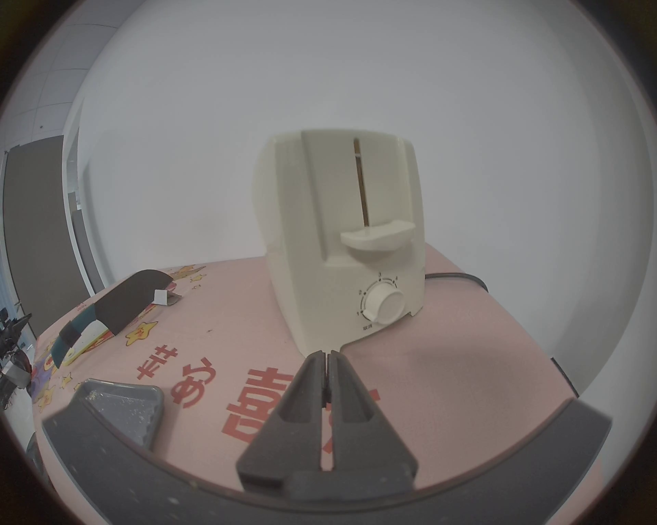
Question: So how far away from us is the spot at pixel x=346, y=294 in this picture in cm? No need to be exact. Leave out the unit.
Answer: 12

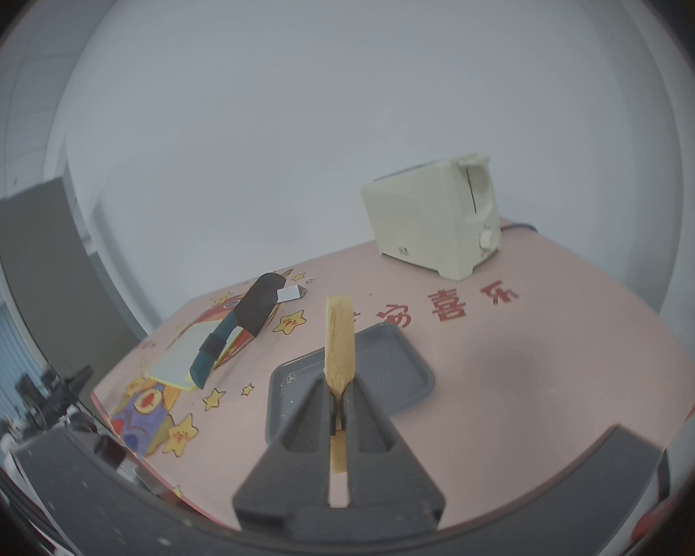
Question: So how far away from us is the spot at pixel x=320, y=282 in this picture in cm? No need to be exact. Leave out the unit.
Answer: 44

